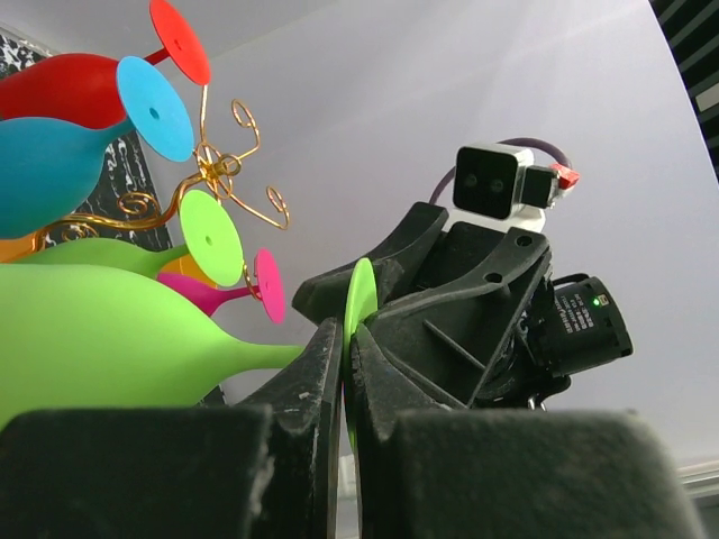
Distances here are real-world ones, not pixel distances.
spatial distance pixel (119, 337) to pixel (140, 294):
2.1 cm
spatial distance pixel (262, 317) to pixel (158, 389):
73.9 cm
spatial distance pixel (291, 156) to pixel (524, 288):
72.3 cm
pixel (140, 294) depth value:
17.2 cm
pixel (524, 288) z-depth:
22.1 cm
camera depth of pixel (119, 337):
15.7 cm
deeper object, pixel (158, 389) vs pixel (494, 454):
pixel (158, 389)
